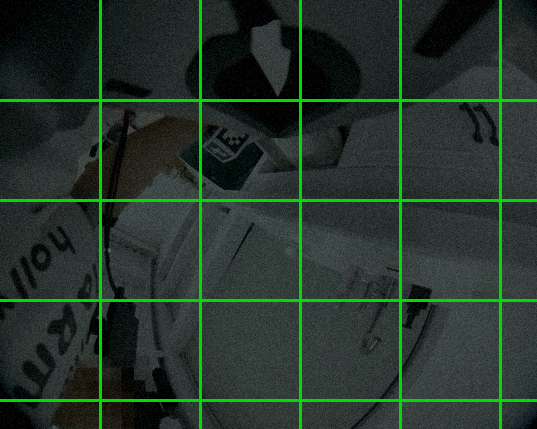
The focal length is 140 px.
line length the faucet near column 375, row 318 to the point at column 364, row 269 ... 18.4 centimeters.
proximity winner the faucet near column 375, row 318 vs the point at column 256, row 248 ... The faucet near column 375, row 318.
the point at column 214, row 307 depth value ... 130.4 centimeters.
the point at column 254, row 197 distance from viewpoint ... 35.2 centimeters.
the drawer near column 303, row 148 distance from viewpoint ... 41.0 centimeters.
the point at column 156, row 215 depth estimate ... 328.0 centimeters.
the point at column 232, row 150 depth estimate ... 26.3 centimeters.
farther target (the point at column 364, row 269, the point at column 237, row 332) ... The point at column 237, row 332.
